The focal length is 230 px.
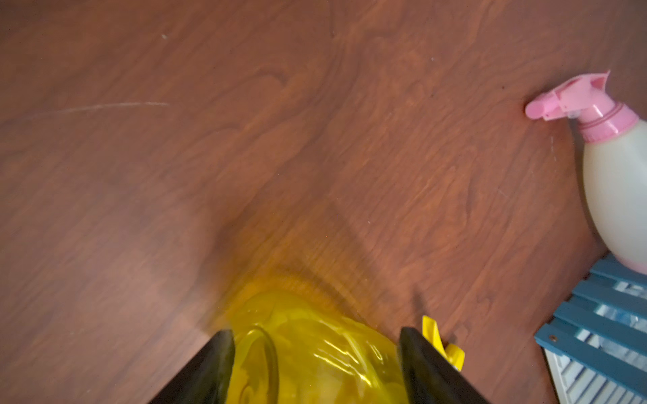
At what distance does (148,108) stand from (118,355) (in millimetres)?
119

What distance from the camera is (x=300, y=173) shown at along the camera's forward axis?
13.7 centimetres

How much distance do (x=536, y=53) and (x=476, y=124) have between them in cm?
8.6

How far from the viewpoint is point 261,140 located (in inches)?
5.01

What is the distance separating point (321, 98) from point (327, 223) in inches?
2.84

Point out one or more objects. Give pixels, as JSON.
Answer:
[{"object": "yellow bottle", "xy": [315, 364]}]

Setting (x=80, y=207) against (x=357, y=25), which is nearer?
(x=80, y=207)

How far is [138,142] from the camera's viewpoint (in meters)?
0.109

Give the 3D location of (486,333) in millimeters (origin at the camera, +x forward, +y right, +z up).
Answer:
(218, 161, -112)

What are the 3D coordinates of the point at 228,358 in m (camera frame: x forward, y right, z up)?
(0.083, -0.033, -0.051)

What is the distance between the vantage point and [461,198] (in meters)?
0.184

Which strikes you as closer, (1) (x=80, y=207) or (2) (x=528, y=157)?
(1) (x=80, y=207)

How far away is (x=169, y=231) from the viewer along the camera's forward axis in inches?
4.65

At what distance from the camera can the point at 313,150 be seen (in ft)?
0.453

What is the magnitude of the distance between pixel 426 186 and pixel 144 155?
17.6 cm

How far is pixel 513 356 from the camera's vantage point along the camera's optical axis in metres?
0.237

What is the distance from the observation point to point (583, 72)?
0.215 m

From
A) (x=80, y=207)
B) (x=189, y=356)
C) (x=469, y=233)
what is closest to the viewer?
(x=80, y=207)
